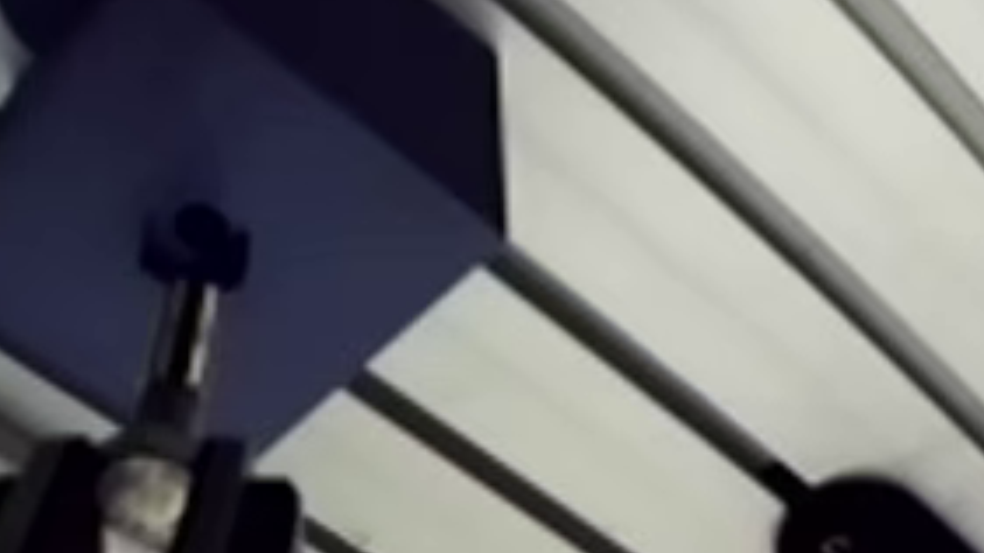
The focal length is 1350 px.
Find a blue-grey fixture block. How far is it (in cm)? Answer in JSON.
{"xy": [264, 85], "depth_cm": 20.4}
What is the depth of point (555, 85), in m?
0.28
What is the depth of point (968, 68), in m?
0.27
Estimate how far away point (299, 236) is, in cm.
22.1
